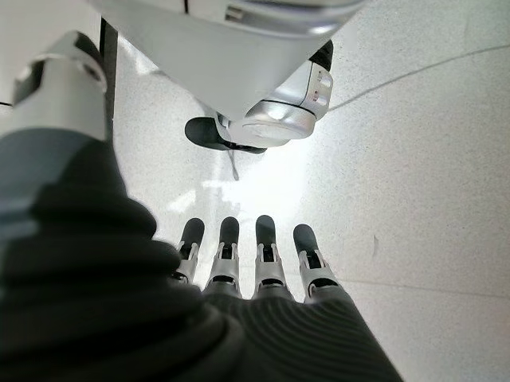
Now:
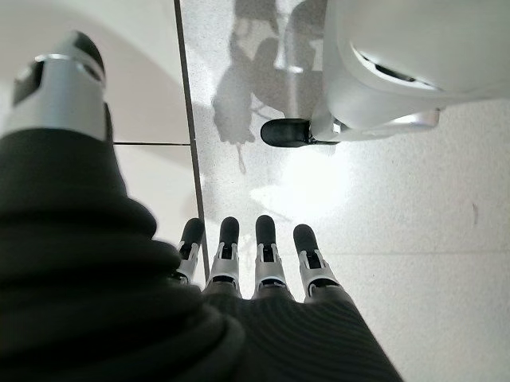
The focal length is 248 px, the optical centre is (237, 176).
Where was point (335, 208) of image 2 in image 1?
[249, 220]
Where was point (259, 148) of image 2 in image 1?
[181, 143]
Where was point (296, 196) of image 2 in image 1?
[213, 202]
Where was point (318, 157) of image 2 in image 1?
[240, 165]
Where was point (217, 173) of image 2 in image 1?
[132, 162]
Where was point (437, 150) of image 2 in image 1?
[350, 179]
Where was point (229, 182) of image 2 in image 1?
[143, 174]
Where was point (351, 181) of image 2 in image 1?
[268, 195]
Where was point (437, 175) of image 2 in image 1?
[346, 203]
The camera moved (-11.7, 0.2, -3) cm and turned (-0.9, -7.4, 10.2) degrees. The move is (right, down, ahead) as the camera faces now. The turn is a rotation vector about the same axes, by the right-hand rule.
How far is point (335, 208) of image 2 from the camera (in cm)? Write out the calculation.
In image 1: (249, 220)
Lens distortion: small
Corrected for the turn = (249, 220) rotated by (0.9, 7.4, -10.2) degrees = (289, 211)
Disparity in x = 289 - 335 = -46 px
Pixels from centre = 289 - 237 = 52 px
Depth = (focal length · move right - pixels from centre · move ahead) / disparity = (248 · (-11.7) - 52 · (-3)) / (-46) = (-2901.6 - (-156)) / (-46) = -2745.6 / (-46) = 59.7 cm
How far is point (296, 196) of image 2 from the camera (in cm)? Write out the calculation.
In image 1: (213, 202)
Lens distortion: small
Corrected for the turn = (213, 202) rotated by (0.9, 7.4, -10.2) degrees = (250, 199)
Disparity in x = 250 - 296 = -46 px
Pixels from centre = 250 - 237 = 13 px
Depth = (focal length · move right - pixels from centre · move ahead) / disparity = (248 · (-11.7) - 13 · (-3)) / (-46) = (-2901.6 - (-39)) / (-46) = -2862.6 / (-46) = 62.2 cm
